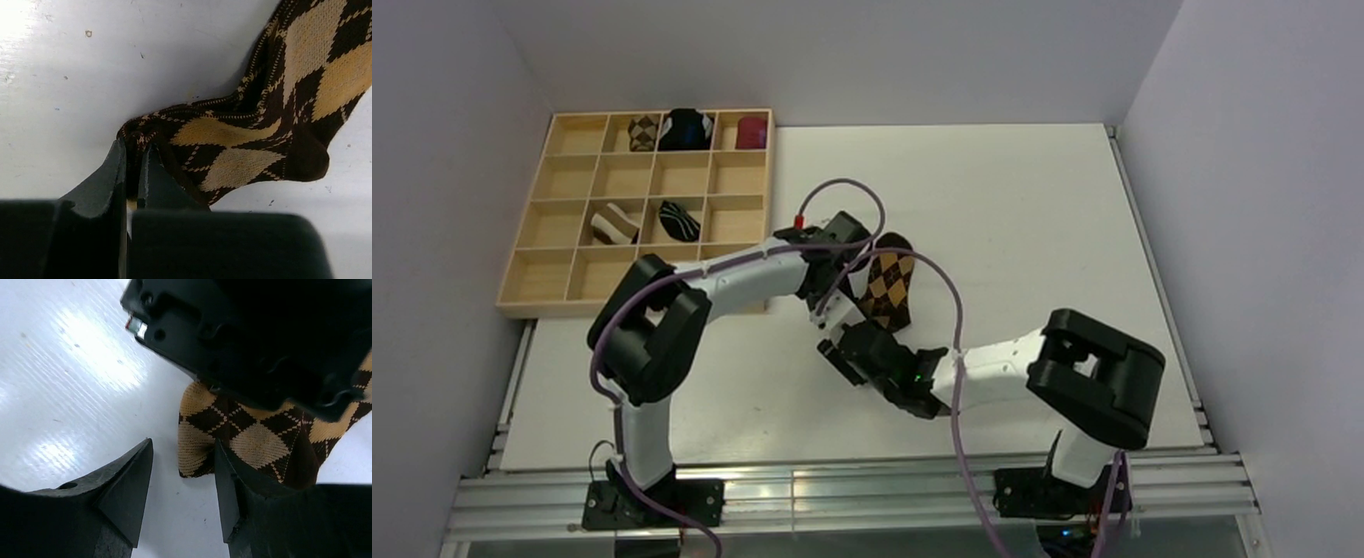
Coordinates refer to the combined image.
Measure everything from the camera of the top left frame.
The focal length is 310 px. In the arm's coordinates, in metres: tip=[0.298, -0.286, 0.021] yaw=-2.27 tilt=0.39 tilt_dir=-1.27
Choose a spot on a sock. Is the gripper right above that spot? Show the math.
Sock: at (308, 64)
Where the gripper would land: (134, 133)
Error right in the picture: about 0.085 m
Error up in the picture: about 0.037 m
Picture right, in the arm's axes = (cos(yaw), sin(yaw)) = (cos(-2.27), sin(-2.27)) = (-0.644, -0.765)
Picture up, in the arm's axes = (-sin(yaw), cos(yaw)) = (0.765, -0.644)
Move = error right * picture right + error up * picture up = 0.085 * (-0.644, -0.765) + 0.037 * (0.765, -0.644) = (-0.026, -0.089) m
Goal = tip + move = (0.298, -0.286) + (-0.026, -0.089) = (0.272, -0.375) m
Distance to move = sqrt((-0.026)^2 + (-0.089)^2) = 0.093 m
Lined up (within 0.02 m)? 0.093 >= 0.02, so no
